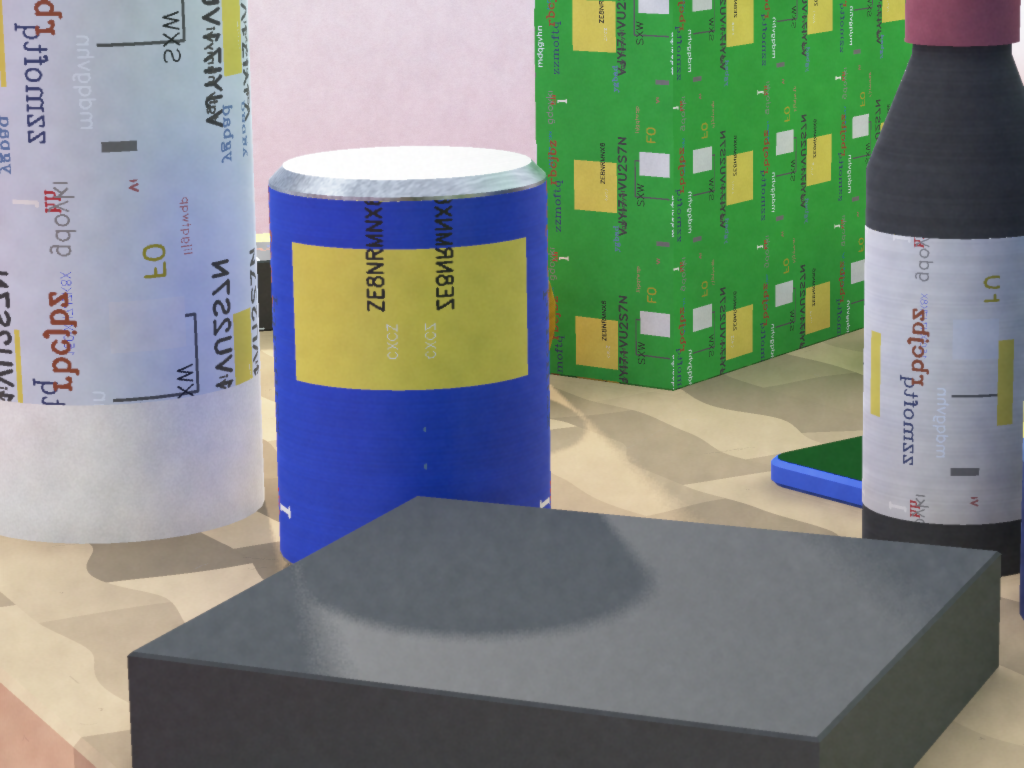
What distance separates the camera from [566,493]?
33.02 inches

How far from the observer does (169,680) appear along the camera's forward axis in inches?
23.25

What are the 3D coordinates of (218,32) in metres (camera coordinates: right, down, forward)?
(-0.082, -0.098, 0.782)

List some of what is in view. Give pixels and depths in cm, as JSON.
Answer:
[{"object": "box", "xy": [574, 649], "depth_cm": 59.1}]

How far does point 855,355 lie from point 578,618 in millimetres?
439

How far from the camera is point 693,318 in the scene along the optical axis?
981mm

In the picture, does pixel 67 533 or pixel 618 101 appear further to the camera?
pixel 618 101

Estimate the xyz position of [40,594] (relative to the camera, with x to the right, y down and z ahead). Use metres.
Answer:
(-0.125, 0.056, 0.742)

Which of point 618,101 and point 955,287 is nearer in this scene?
point 955,287

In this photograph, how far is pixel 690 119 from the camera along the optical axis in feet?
3.166

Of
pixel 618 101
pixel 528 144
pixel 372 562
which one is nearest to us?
pixel 372 562

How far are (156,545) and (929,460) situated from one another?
21.7 centimetres

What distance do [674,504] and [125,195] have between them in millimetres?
185

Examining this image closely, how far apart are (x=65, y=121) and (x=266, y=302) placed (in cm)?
33.0

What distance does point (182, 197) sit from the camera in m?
0.780

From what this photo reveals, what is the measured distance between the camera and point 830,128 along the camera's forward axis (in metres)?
1.044

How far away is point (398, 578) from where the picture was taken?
64.5 cm

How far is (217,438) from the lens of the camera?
2.628 feet
